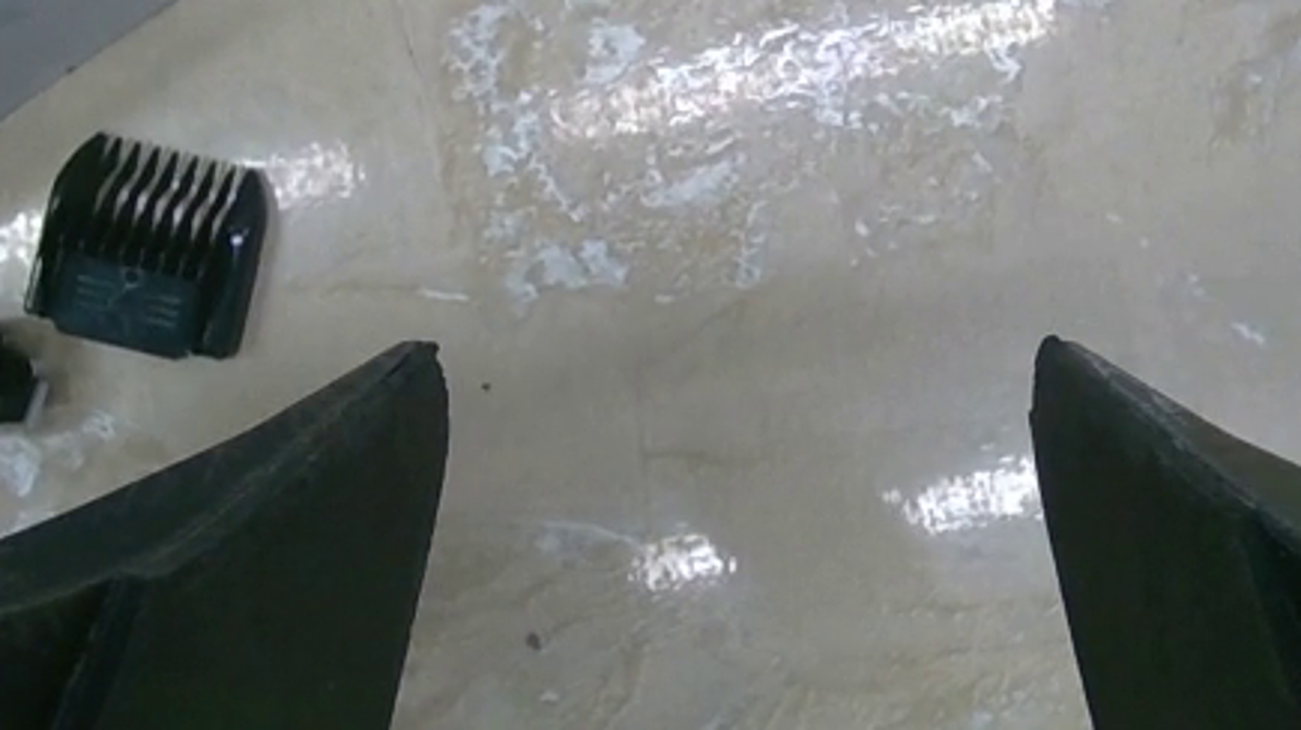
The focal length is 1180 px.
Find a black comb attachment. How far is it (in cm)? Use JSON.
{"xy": [151, 246], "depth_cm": 27.7}
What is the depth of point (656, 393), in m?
0.29
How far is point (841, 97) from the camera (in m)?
0.29
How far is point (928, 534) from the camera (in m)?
0.29
